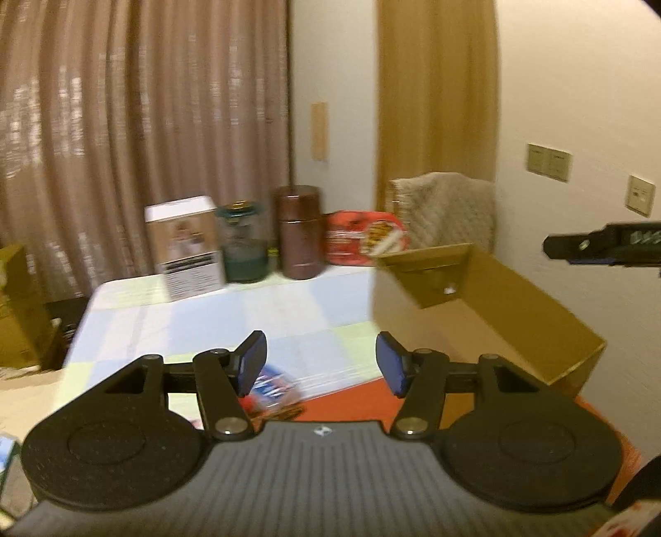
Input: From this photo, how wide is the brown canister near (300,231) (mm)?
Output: ~115 mm.
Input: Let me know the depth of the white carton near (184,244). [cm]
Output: ~56.8 cm.
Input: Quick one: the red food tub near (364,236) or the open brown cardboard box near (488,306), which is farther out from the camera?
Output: The red food tub.
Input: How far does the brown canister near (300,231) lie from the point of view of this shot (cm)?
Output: ~65.2 cm.
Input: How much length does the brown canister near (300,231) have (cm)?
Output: ~21.1 cm.
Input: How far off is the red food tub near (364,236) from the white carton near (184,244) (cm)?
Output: ~40.4 cm.
